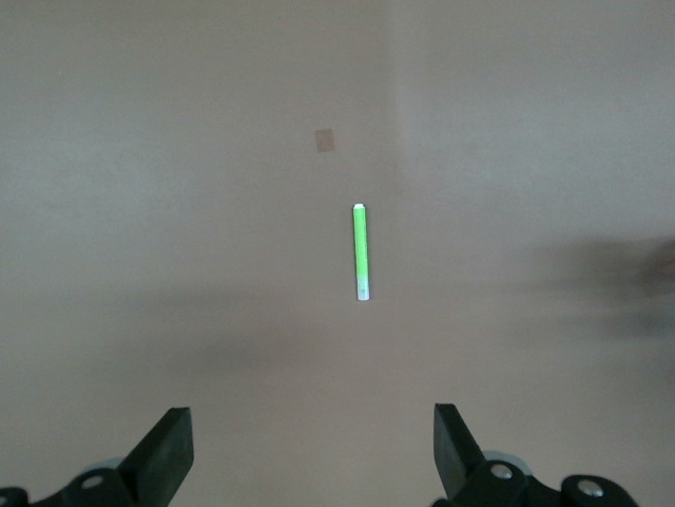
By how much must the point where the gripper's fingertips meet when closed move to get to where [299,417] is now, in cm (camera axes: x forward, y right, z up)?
(43.1, -5.1, -17.1)

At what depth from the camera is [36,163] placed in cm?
56.4

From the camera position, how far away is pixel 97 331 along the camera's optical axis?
0.59 m

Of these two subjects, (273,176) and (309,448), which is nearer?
(273,176)

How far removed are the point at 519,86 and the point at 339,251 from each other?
0.33 metres

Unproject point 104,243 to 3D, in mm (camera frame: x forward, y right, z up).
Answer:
(574, -333, 21)

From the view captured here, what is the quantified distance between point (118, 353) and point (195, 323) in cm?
12.4

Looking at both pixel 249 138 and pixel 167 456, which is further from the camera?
pixel 249 138

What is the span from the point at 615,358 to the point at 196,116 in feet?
2.22

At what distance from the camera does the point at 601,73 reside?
0.54 m

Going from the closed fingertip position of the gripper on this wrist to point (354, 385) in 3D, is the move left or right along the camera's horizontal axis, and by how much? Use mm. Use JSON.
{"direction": "right", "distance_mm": 31}

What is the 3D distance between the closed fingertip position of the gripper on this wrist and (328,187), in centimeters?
42.7

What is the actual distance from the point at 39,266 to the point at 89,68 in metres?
0.29

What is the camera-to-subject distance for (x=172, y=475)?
133mm

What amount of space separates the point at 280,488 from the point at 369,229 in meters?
0.41

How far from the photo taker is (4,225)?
574 millimetres

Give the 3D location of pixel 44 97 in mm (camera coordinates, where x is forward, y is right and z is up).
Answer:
(554, -405, 219)

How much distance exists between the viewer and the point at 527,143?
548mm

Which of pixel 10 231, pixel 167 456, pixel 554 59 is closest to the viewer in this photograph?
pixel 167 456

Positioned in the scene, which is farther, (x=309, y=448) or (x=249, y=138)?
(x=309, y=448)

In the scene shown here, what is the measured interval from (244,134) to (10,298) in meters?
0.41

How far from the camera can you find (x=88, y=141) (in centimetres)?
56.0

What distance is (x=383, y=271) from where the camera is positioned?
0.57 m

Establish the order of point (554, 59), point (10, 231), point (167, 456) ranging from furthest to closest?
1. point (10, 231)
2. point (554, 59)
3. point (167, 456)

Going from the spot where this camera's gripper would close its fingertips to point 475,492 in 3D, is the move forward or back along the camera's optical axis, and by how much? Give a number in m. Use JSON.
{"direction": "back", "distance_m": 0.068}

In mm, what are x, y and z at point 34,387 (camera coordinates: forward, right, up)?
(599, -453, -190)

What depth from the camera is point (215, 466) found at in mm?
606
